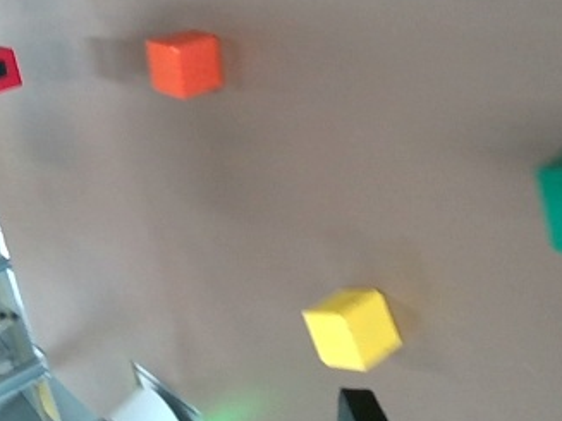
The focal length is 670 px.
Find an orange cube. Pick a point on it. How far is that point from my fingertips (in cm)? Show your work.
Where the fingertips would meet: at (148, 401), depth ≈ 16.4 cm
Orange cube: at (184, 61), depth ≈ 61.0 cm
Forward = object depth - fingertip depth = 61.0 - 16.4 = 44.6 cm
Right of the fingertips ≈ 0.4 cm
Down from the fingertips ≈ -15.0 cm
Total distance = √(forward² + right² + down²) = √(44.6² + 0.4² + (-15.0)²) = 47.1 cm
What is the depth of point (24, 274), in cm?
150.1
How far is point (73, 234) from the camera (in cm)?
114.3
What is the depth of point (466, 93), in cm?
42.6
